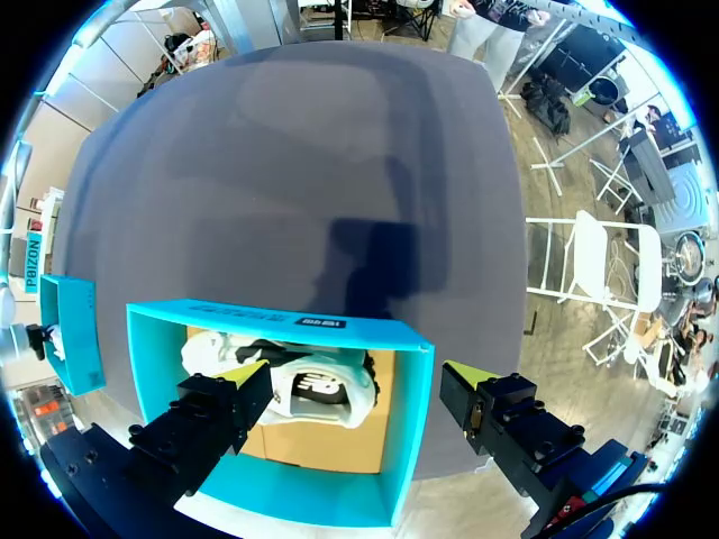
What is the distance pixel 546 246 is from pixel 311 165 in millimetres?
1484

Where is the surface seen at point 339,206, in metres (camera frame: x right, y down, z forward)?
(-0.027, -0.105, 0.349)

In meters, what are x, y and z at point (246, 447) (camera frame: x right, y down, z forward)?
(-0.205, 0.318, 0.316)

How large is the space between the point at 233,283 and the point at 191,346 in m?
0.121

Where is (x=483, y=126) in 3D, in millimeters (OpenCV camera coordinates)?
(255, -302, 363)

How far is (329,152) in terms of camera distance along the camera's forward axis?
1.159ft

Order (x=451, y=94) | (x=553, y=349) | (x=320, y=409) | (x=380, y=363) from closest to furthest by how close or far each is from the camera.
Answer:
(x=320, y=409), (x=380, y=363), (x=451, y=94), (x=553, y=349)

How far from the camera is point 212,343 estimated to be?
0.268 meters

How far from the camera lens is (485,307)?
0.345 m

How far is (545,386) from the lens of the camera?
1.115 meters

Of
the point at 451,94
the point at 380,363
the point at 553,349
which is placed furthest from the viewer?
the point at 553,349

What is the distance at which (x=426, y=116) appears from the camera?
0.360 metres

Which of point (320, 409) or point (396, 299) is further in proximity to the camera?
point (396, 299)

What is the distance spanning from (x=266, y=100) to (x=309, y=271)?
0.364 m

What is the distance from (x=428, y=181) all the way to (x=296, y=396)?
0.378 meters

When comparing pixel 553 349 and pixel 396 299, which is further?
pixel 553 349

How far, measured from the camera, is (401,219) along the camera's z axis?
1.145 ft

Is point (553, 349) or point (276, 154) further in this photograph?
point (553, 349)

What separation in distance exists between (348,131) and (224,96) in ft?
1.077

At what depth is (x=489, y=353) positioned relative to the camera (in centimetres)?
34.1

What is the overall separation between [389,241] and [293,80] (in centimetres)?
40.3

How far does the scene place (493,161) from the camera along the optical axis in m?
0.359

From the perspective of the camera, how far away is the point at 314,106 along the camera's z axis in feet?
1.173
